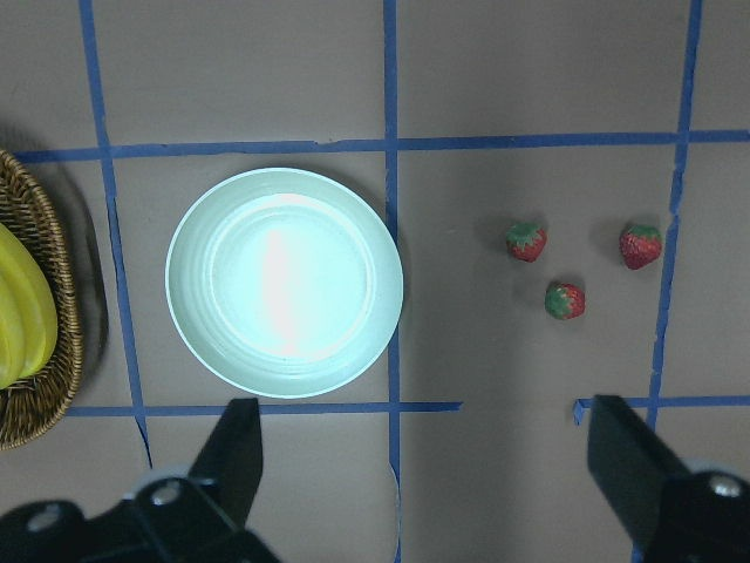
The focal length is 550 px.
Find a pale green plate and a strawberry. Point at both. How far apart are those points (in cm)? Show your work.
Pale green plate: pixel (285, 276), depth ≈ 46.7 cm
Strawberry: pixel (639, 241), depth ≈ 43.9 cm
Offset across the image ≈ 29.0 cm
Depth offset = 46.7 - 43.9 = 2.8 cm
Total distance = sqrt(offset across the image^2 + depth offset^2) = sqrt(29.0^2 + 2.8^2) = 29.1 cm
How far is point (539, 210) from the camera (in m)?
0.46
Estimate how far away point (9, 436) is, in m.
0.48
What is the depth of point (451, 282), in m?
0.47
